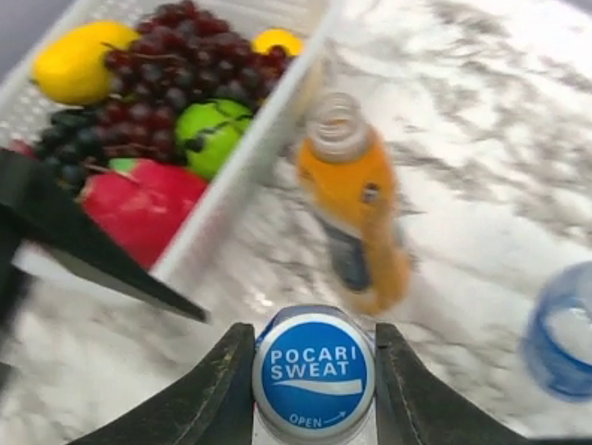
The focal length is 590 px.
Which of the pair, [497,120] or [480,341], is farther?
[497,120]

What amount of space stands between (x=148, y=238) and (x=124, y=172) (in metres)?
0.057

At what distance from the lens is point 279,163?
584 millimetres

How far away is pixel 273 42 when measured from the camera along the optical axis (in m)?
0.562

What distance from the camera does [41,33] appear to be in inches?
31.11

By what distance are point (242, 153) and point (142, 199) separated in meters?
0.089

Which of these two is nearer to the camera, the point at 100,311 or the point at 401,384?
the point at 401,384

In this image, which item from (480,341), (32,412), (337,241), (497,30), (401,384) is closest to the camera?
(401,384)

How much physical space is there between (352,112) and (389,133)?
26.3 centimetres

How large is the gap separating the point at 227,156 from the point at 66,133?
0.493 feet

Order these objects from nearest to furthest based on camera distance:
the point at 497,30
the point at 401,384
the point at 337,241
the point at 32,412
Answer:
the point at 401,384, the point at 337,241, the point at 32,412, the point at 497,30

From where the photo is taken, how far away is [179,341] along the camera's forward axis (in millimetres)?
512

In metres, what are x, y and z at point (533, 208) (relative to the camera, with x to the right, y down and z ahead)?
(0.206, -0.012, 0.497)

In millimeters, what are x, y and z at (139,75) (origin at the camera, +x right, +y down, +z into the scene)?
(-137, -129, 536)

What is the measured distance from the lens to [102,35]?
572 millimetres

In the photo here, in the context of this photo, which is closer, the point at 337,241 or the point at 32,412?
the point at 337,241

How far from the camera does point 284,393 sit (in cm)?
13.0

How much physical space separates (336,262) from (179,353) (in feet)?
0.583

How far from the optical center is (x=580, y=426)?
401mm

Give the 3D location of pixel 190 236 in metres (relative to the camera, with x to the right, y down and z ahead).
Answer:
(-0.076, 0.011, 0.434)

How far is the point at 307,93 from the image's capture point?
22.51 inches

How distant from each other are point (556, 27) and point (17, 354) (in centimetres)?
61.4

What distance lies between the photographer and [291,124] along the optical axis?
57.1 centimetres
